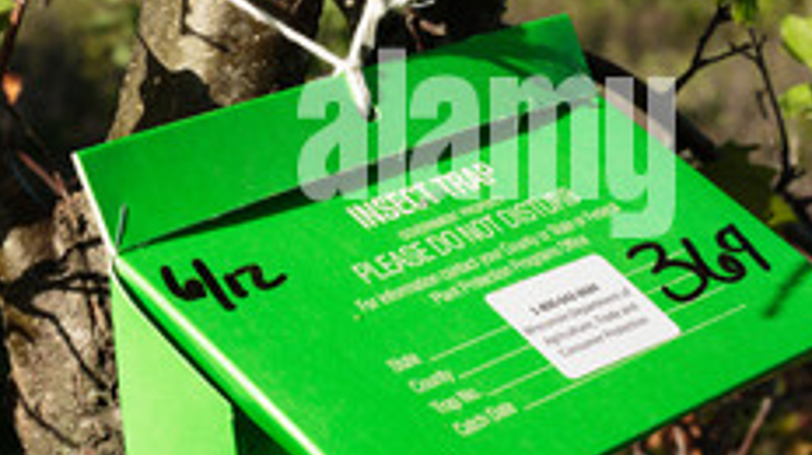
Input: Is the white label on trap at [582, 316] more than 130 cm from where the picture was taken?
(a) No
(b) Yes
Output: (a) No
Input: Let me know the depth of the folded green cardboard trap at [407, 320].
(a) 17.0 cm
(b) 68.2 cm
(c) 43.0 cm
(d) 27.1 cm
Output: (b) 68.2 cm
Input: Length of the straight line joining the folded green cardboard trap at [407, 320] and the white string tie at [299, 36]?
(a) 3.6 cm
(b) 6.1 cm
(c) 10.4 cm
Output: (c) 10.4 cm
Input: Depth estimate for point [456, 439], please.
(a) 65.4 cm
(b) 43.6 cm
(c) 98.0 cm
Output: (a) 65.4 cm
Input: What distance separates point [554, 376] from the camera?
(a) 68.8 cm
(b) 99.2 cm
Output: (a) 68.8 cm
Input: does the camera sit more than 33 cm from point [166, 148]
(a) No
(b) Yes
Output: (b) Yes
